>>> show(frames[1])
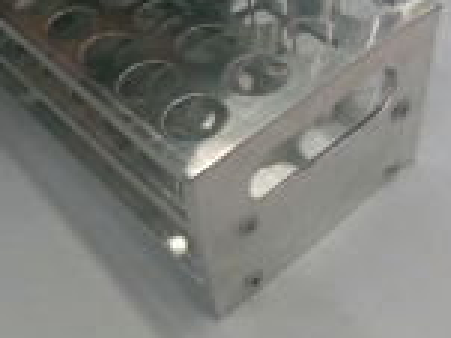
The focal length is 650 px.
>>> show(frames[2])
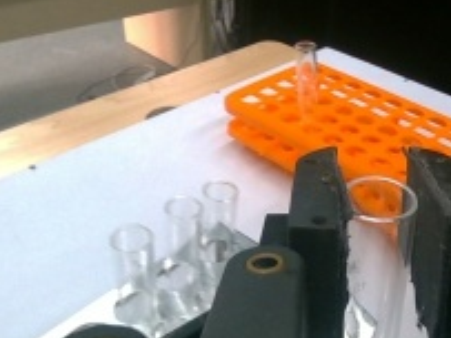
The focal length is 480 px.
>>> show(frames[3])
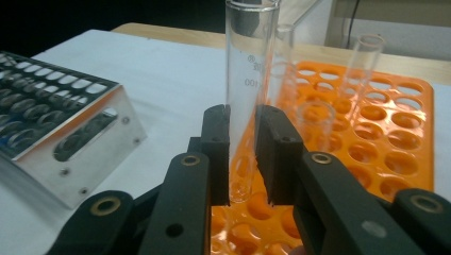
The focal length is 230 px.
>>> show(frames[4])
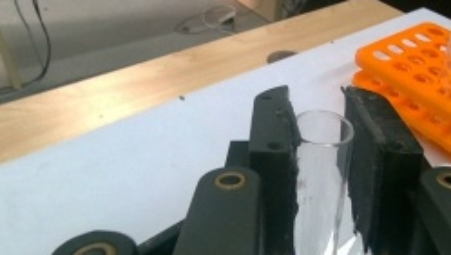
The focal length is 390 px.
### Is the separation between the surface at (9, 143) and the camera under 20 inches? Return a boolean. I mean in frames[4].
True

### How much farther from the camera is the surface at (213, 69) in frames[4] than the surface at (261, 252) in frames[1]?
8.8 inches

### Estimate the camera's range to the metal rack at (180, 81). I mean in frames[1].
Roughly 7.7 inches

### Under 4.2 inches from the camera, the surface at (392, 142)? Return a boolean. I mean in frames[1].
False

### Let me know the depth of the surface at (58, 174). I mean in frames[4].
Roughly 11.7 inches

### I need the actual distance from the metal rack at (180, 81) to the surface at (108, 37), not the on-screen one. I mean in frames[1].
Roughly 1.4 inches

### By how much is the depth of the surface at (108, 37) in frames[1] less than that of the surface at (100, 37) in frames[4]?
62.8 inches

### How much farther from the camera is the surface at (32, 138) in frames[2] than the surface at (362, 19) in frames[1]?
11.5 inches

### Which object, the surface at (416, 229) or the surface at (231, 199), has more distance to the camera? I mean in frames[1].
The surface at (416, 229)

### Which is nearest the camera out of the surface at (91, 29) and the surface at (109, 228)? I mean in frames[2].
The surface at (109, 228)

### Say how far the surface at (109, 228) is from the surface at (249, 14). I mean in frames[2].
Roughly 48.3 inches

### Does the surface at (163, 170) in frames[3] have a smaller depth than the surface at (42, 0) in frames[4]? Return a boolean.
True

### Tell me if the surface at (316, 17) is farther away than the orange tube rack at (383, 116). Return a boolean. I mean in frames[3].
True

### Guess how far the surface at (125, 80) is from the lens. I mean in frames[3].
Roughly 14.5 inches

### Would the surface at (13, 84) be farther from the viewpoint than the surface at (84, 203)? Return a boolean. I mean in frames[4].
True

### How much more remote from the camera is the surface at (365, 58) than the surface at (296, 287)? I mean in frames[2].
Roughly 49.4 inches

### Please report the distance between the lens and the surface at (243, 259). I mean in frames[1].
Roughly 8.3 inches

